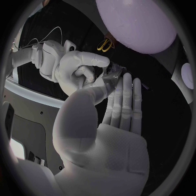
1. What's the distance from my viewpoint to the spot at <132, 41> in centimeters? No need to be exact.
6
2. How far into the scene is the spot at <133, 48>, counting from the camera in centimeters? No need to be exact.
8
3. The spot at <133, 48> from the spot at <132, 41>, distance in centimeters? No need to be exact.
2
